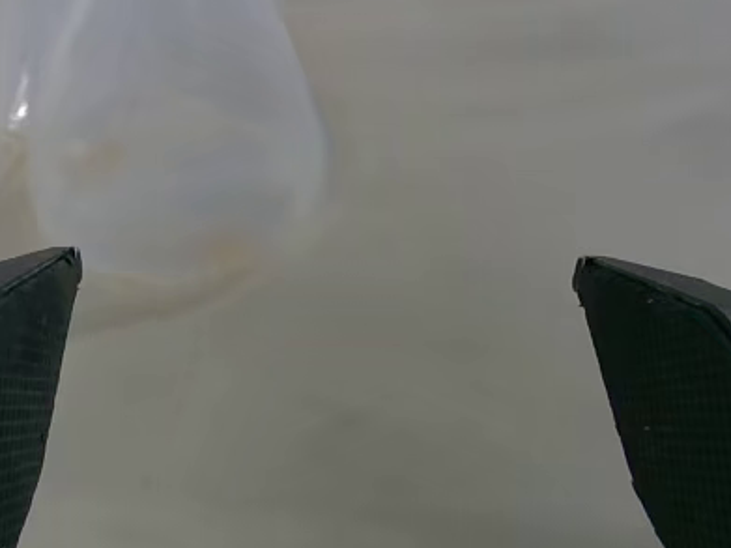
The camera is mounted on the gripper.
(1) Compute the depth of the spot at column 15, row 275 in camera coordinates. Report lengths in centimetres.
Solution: Maybe 7.8 centimetres.
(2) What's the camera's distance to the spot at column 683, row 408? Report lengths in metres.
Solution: About 0.082 metres from the camera.
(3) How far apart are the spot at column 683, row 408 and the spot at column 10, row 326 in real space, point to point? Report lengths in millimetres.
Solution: Around 71 millimetres.
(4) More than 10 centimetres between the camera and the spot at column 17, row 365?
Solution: no
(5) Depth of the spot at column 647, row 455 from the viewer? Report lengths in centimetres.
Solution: Maybe 8.9 centimetres.
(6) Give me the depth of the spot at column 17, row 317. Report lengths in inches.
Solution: 2.9 inches.
